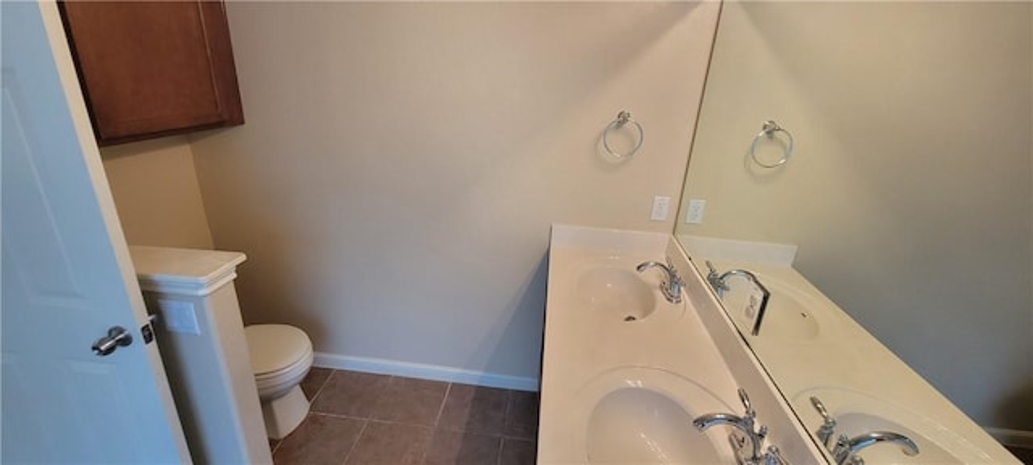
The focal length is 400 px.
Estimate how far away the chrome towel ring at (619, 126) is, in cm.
163.8
